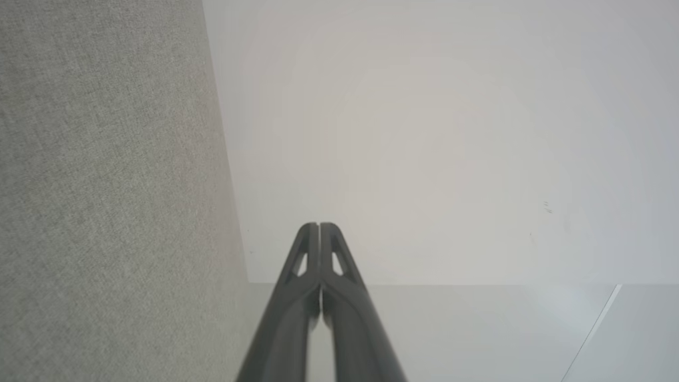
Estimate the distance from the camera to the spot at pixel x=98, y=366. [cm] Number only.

18.9

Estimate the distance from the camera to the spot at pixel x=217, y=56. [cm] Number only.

54.2

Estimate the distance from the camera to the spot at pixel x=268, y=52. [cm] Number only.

54.0

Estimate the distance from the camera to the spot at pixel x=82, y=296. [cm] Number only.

17.4

